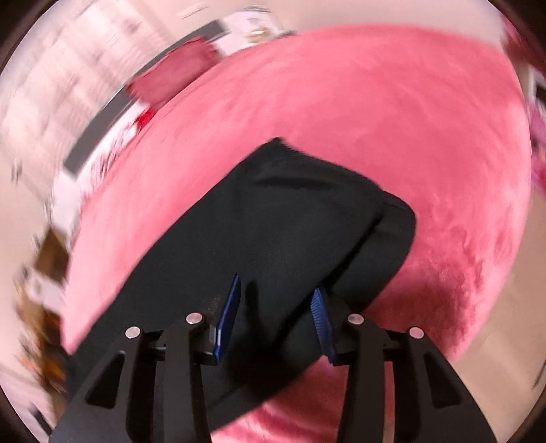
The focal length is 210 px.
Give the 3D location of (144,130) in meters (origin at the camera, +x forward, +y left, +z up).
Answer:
(0.897, 0.705, 0.540)

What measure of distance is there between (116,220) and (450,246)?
572 millimetres

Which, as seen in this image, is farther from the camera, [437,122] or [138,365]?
[437,122]

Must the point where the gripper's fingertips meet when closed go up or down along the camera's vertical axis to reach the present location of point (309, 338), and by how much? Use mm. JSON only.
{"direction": "down", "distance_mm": 31}

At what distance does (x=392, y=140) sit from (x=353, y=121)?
59 millimetres

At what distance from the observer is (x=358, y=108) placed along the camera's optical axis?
21.9 cm

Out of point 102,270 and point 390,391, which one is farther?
point 102,270

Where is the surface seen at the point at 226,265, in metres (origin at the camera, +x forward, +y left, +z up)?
(0.153, 0.035, -0.028)

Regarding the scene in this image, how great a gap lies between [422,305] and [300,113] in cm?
26.7

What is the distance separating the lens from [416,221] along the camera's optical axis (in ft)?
0.423

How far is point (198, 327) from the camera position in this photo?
0.243 feet

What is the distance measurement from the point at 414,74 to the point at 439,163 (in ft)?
0.700

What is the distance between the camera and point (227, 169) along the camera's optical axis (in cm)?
25.8

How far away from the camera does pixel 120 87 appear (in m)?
1.054

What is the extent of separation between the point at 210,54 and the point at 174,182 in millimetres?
1670

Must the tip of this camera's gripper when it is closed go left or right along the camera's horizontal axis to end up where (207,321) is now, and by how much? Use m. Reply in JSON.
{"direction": "left", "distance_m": 0.029}

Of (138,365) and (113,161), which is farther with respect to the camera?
(113,161)

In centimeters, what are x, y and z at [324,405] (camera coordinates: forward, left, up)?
(9.2, -3.2, -11.0)

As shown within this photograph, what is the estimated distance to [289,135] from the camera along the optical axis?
0.243 meters

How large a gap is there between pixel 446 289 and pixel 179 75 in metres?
1.815

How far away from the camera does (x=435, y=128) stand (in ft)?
0.510

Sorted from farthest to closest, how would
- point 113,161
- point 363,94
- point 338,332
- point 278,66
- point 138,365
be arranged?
point 113,161 → point 278,66 → point 363,94 → point 338,332 → point 138,365

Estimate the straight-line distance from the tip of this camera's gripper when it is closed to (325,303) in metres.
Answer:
0.044

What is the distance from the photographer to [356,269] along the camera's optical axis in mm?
123

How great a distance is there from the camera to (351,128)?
0.206 m

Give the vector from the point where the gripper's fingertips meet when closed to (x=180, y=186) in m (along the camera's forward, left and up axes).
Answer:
(0.173, 0.147, 0.102)

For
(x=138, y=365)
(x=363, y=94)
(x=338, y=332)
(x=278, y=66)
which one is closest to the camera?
(x=138, y=365)
